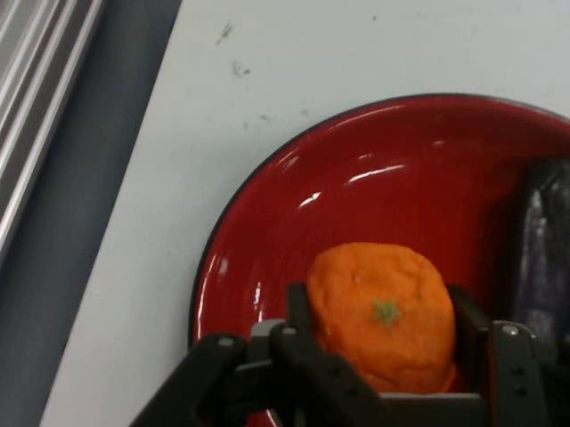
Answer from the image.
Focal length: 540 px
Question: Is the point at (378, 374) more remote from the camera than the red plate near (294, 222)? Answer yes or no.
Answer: No.

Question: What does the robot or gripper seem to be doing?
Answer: It seems to be picking up or placing a round item at a dish.

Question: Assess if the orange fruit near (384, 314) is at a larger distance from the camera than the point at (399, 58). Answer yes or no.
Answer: No.

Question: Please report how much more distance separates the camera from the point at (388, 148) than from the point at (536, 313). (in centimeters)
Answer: The point at (388, 148) is 6.9cm farther back.

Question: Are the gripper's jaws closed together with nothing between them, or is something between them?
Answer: The jaws are apart, with a round orange item between them.

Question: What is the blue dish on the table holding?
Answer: The dish is red, not blue, and a round orange item and a dark, shiny object appear in or over it.

